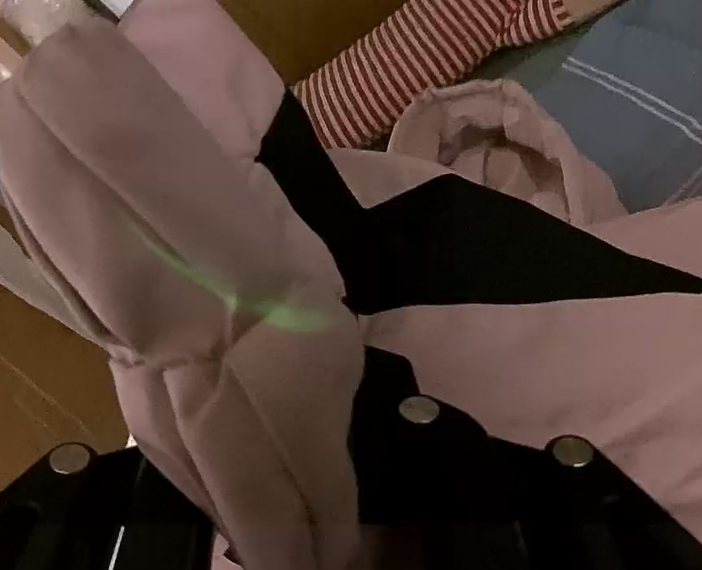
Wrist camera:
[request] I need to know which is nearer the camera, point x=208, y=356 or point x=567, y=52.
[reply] Point x=208, y=356, it seems.
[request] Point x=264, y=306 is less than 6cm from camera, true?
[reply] No.
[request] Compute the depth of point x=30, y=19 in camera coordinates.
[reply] I'd estimate 91.3cm.
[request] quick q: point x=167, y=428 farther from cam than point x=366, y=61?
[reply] No.
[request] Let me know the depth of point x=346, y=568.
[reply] Somewhere near 7.4cm.
